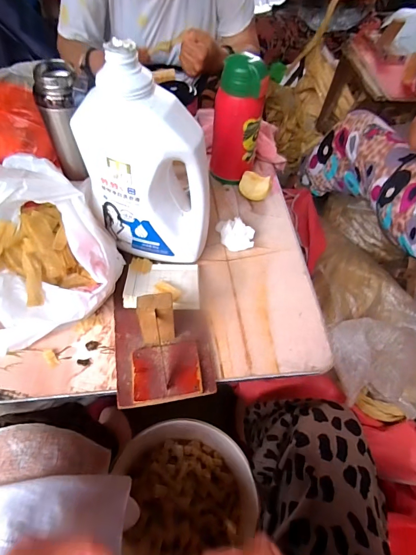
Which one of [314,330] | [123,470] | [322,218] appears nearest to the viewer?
[314,330]

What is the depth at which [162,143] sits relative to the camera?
338 millimetres

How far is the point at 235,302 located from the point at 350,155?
667 millimetres

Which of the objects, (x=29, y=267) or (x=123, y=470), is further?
(x=123, y=470)

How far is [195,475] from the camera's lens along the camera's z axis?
2.171ft

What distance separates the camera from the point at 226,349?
1.453 feet

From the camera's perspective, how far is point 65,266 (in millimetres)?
419

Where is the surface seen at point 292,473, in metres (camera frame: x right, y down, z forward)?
(0.101, 0.234, 0.393)

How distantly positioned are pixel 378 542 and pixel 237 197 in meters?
0.52

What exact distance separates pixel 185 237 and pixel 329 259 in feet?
1.80

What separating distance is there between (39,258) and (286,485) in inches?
16.17

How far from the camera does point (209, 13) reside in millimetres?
835

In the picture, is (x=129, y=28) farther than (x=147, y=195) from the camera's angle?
Yes

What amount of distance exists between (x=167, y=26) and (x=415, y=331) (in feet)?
3.27

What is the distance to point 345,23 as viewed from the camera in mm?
1337

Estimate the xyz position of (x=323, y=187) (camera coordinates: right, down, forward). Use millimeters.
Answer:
(361, -281, 1024)

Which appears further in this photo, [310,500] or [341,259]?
[341,259]

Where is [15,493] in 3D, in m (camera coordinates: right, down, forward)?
(-0.198, 0.222, 0.339)

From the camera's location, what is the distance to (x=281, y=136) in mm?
1377

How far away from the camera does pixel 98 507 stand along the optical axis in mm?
404

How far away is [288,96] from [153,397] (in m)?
1.36

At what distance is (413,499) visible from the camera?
742 millimetres

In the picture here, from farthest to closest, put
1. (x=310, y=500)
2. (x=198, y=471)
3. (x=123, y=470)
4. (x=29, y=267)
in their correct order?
(x=198, y=471), (x=123, y=470), (x=29, y=267), (x=310, y=500)
